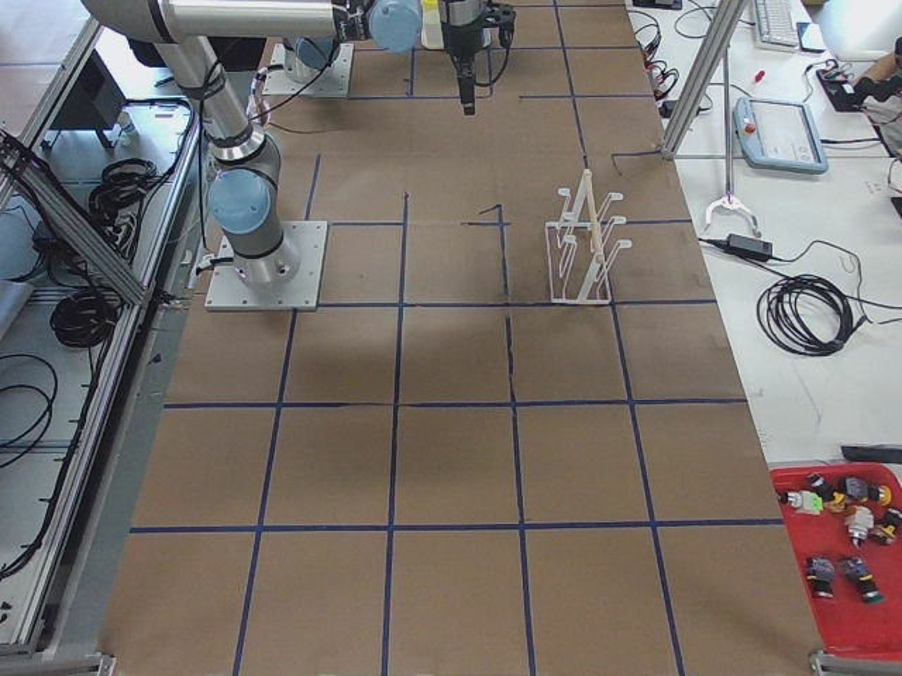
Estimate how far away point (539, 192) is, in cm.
134.9
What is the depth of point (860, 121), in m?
1.574
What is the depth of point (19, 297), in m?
1.949
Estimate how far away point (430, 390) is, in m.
1.082
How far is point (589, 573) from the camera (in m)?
0.907
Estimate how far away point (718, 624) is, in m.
0.865
